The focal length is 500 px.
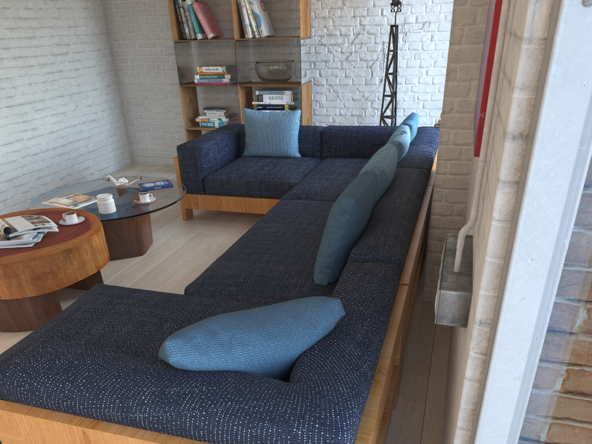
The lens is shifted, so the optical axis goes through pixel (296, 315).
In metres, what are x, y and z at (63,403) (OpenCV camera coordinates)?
(-0.62, 0.23, 1.35)

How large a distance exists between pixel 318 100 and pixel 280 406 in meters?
4.75

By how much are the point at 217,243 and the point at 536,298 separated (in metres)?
3.19

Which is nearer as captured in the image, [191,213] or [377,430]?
[377,430]

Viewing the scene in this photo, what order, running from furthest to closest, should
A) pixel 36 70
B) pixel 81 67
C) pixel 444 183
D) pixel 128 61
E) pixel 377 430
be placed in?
1. pixel 128 61
2. pixel 81 67
3. pixel 36 70
4. pixel 444 183
5. pixel 377 430

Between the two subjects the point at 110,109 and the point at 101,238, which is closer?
the point at 101,238

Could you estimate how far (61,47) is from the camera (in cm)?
494

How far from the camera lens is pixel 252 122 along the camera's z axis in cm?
442

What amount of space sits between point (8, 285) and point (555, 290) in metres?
2.60

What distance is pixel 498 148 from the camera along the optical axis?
100cm

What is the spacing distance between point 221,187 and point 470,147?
217 cm

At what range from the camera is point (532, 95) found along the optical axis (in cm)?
83

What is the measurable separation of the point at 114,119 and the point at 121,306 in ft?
14.8

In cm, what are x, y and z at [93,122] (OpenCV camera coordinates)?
(-221, -210, 549)

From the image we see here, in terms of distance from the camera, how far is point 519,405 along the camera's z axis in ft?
3.21

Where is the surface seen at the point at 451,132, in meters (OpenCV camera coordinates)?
(0.77, -0.91, 2.50)

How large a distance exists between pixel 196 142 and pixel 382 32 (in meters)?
2.20

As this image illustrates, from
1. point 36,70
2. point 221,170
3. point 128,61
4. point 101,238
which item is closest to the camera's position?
point 101,238

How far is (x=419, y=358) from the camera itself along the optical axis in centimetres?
248

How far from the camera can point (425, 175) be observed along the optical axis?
9.98ft

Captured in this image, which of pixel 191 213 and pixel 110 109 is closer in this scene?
pixel 191 213

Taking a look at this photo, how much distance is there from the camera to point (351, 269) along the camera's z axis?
190cm

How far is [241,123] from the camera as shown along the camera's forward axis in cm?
520
